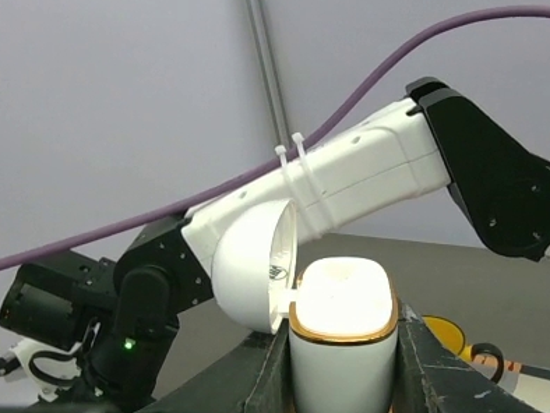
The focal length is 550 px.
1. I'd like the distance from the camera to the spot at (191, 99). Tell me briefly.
Along the camera's viewing axis, the spot at (191, 99) is 921 millimetres out.
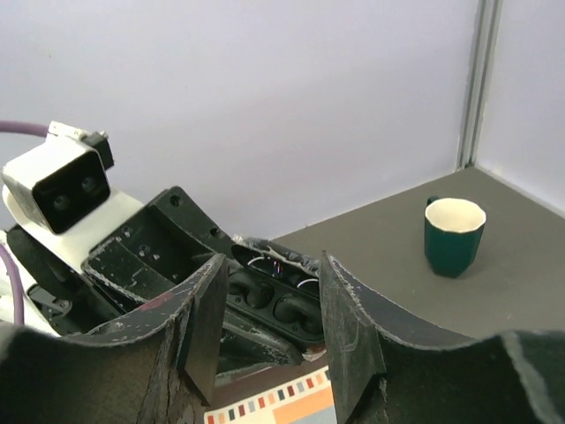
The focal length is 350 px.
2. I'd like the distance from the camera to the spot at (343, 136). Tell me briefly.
Along the camera's viewing axis, the spot at (343, 136) is 717 millimetres out.
